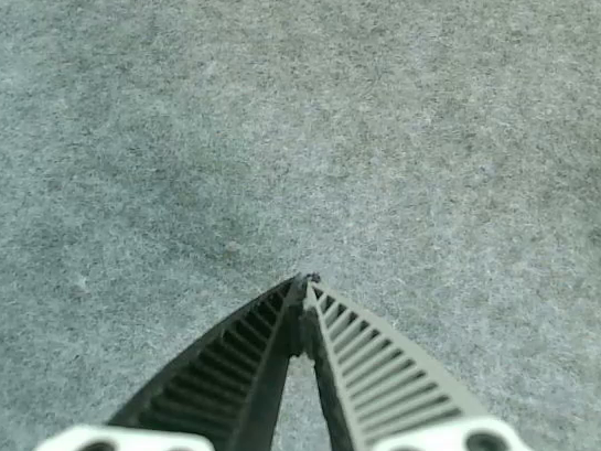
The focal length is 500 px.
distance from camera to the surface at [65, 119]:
9in
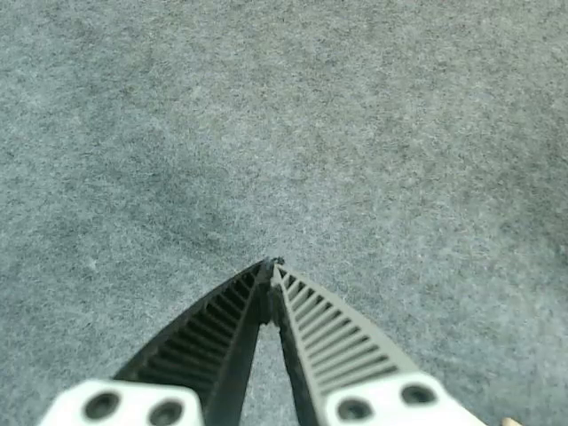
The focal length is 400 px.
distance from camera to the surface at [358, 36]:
10in
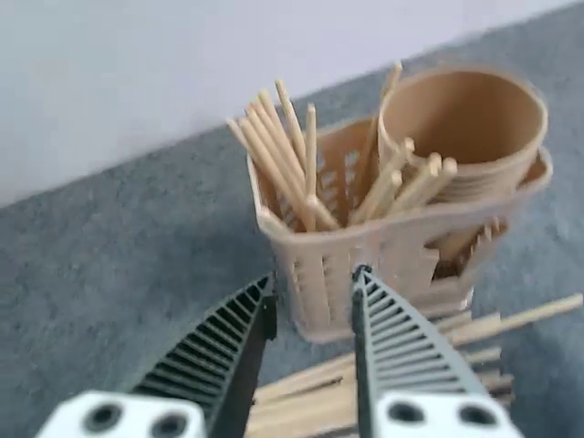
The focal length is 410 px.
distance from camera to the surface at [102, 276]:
15in
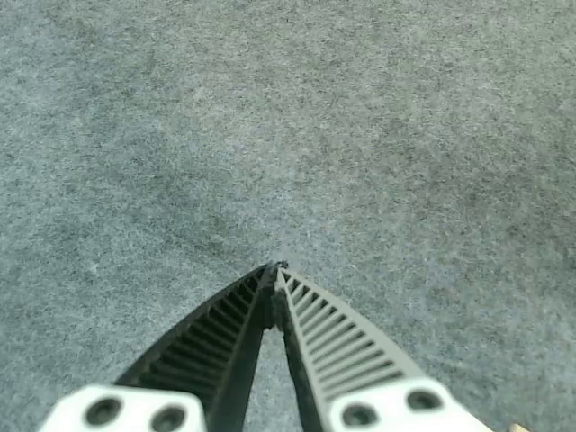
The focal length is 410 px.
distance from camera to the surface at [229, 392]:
4in
